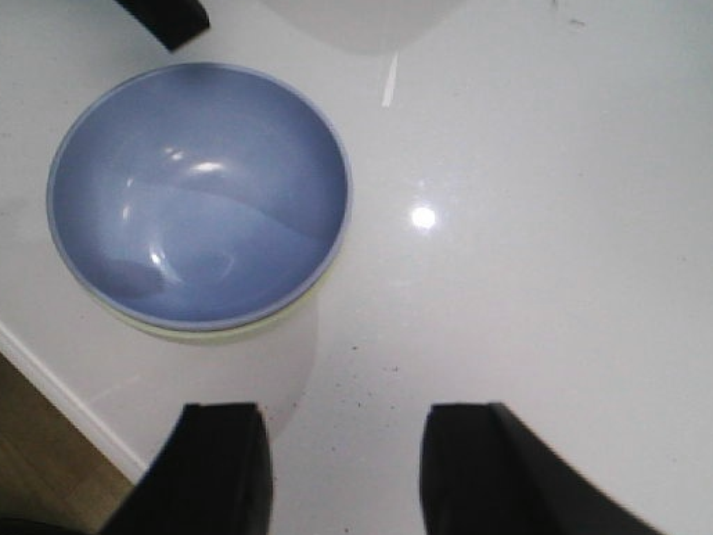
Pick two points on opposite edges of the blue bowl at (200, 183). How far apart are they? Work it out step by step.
True size ~ 13.5 cm
Edges: (47, 198), (349, 198)
Size in the image = 349 - 47 = 302 px
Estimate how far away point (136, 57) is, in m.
0.44
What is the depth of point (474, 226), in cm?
39.3
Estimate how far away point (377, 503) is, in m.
0.32
